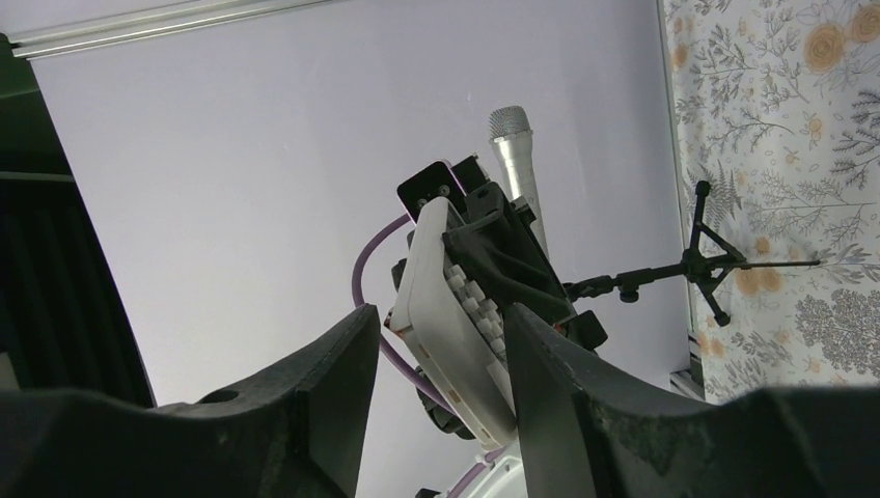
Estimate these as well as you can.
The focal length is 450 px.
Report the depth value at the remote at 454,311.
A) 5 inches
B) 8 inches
A) 5 inches
